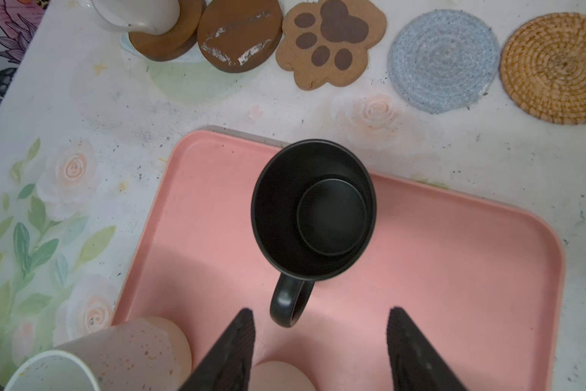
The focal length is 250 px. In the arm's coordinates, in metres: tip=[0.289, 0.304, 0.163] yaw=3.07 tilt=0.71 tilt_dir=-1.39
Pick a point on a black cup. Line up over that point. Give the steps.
Black cup: pixel (313, 207)
Where the gripper would land: (350, 270)
Error right in the picture ≈ -0.035 m
Error up in the picture ≈ 0.055 m
Picture right, in the arm's axes = (cos(yaw), sin(yaw)) = (cos(3.07), sin(3.07)) = (-0.997, 0.072)
Picture up, in the arm's axes = (-sin(yaw), cos(yaw)) = (-0.072, -0.997)
Move = error right × picture right + error up × picture up = -0.035 × (-0.997, 0.072) + 0.055 × (-0.072, -0.997) = (0.031, -0.057) m
Goal = tip + move = (0.289, 0.304) + (0.031, -0.057) = (0.320, 0.247) m
Length of the move = √(0.031² + (-0.057)²) = 0.065 m
Lined up already (within 0.02 m)? 0.065 ≥ 0.02, so no
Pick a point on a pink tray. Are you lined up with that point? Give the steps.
Pink tray: pixel (455, 251)
Where the gripper would land: (350, 270)
Error right in the picture ≈ 0.094 m
Error up in the picture ≈ 0.017 m
Picture right, in the arm's axes = (cos(yaw), sin(yaw)) = (cos(3.07), sin(3.07)) = (-0.997, 0.072)
Picture up, in the arm's axes = (-sin(yaw), cos(yaw)) = (-0.072, -0.997)
Move = error right × picture right + error up × picture up = 0.094 × (-0.997, 0.072) + 0.017 × (-0.072, -0.997) = (-0.095, -0.010) m
Goal = tip + move = (0.289, 0.304) + (-0.095, -0.010) = (0.194, 0.294) m
Length of the move = √((-0.095)² + (-0.010)²) = 0.096 m
Lined up (within 0.02 m)? 0.096 ≥ 0.02, so no
